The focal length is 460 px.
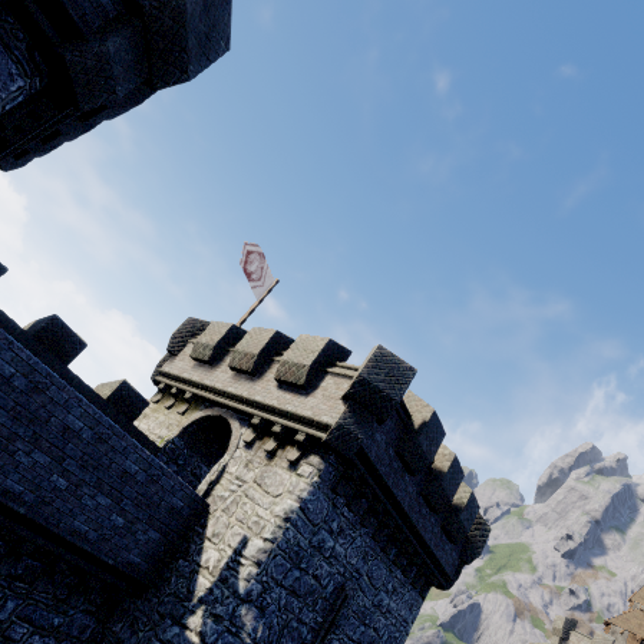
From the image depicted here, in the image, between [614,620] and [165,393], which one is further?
[614,620]

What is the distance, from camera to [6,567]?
30.3 ft

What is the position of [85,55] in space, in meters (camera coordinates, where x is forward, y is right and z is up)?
(6.62, -3.31, 3.65)

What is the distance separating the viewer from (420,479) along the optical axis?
15009 mm

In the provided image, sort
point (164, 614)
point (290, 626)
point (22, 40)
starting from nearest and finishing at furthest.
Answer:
1. point (22, 40)
2. point (164, 614)
3. point (290, 626)

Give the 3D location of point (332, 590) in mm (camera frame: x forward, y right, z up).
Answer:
(12771, 276, -7921)

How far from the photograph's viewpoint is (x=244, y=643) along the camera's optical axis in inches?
386

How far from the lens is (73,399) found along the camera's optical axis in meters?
9.82

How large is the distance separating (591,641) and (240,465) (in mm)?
44157

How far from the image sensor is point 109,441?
1046cm

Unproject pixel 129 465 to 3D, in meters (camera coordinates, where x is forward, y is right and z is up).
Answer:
(10.86, -4.78, -3.61)

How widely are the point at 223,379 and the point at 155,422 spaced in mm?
3401

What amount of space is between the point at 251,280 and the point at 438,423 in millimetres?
10676

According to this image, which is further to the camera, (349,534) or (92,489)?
(349,534)

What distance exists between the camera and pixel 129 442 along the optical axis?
10.8m

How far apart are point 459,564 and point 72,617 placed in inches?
559

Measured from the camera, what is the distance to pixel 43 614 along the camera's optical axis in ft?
32.7

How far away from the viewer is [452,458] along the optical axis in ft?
50.8

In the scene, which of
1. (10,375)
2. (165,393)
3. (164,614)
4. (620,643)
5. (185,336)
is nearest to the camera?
(10,375)

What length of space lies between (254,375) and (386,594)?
347 inches

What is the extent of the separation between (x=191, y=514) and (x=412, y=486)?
276 inches

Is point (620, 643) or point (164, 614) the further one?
point (620, 643)

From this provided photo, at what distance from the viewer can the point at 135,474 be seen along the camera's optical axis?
11.0 metres
